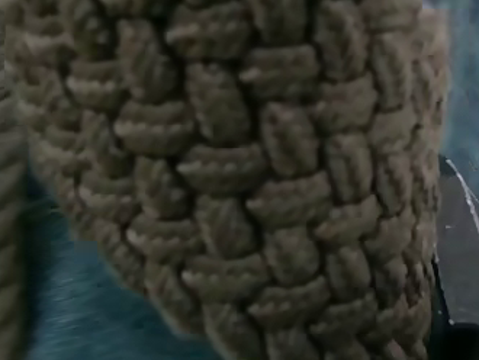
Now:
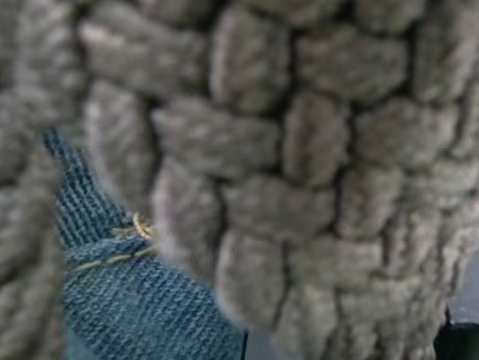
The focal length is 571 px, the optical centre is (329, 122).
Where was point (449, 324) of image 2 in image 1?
on the gripper
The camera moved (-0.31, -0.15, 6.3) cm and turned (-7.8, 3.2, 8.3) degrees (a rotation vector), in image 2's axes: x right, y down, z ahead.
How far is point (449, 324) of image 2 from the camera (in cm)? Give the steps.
Same point in image 1: it moves with the camera, so can't triangulate
Estimated depth ≈ 6.5 cm
